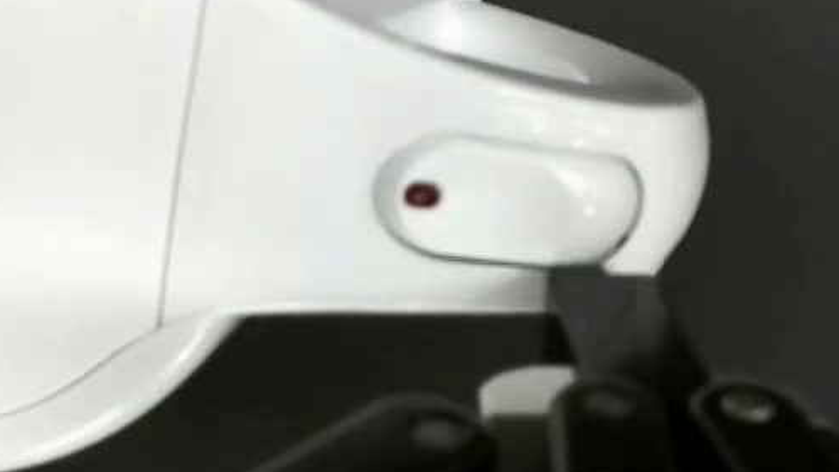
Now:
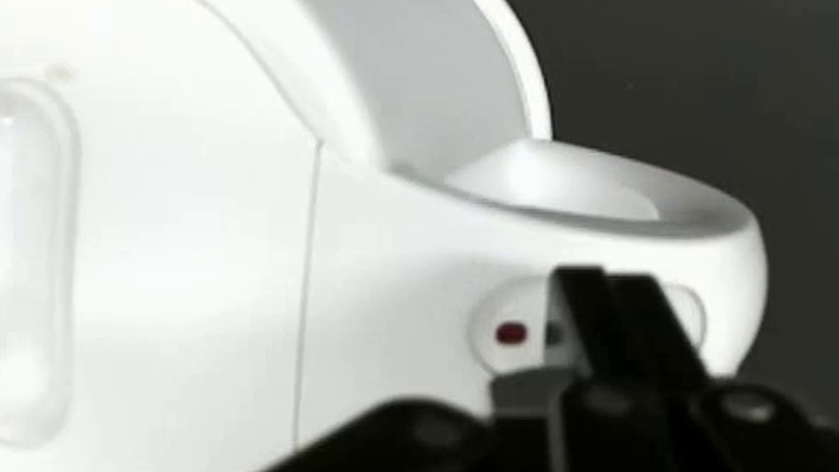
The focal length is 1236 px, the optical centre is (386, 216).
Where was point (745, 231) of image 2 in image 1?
[693, 107]
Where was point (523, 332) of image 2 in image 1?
[436, 196]
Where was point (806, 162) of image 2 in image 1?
[759, 49]
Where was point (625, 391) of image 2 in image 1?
on the gripper
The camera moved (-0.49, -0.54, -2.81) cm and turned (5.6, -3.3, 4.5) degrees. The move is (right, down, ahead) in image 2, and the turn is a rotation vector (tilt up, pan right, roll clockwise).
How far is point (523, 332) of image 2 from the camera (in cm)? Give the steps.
Same point in image 1: (436, 196)
Lens distortion: small
With the camera's turn undone = (436, 196) rotated by (-5.6, 3.3, -4.5) degrees = (511, 310)
Parallax in y = 310 - 332 = -22 px
Pixels from centre = 310 - 216 = 94 px
Depth = (focal length * move down - pixels from centre * move ahead) / parallax = (1236 * (-0.54) - 94 * (-2.81)) / (-22) = (-667.44 - (-264.14)) / (-22) = -403.3 / (-22) = 18.3 cm
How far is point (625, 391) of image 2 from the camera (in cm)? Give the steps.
Same point in image 1: it moves with the camera, so can't triangulate
Depth by eye ~ 12.9 cm
